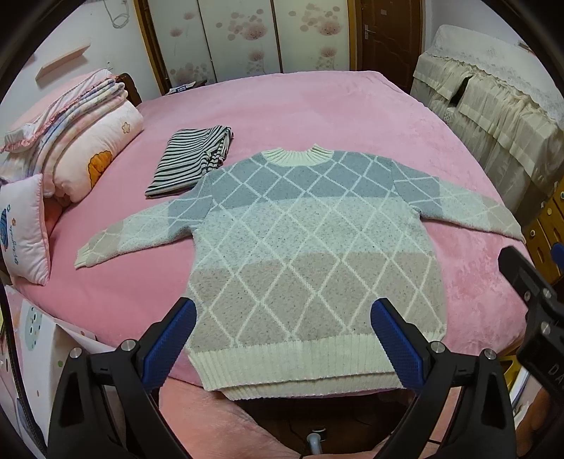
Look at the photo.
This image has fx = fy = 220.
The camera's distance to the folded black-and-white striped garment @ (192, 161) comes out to 545 mm.
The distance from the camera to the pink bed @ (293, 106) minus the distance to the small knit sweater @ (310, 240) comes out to 398 mm.
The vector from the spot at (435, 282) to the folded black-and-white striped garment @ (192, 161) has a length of 636 mm.
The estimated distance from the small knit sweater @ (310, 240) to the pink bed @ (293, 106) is 673 mm.
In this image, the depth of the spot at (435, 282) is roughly 289 mm.
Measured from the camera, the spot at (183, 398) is 260 mm away.
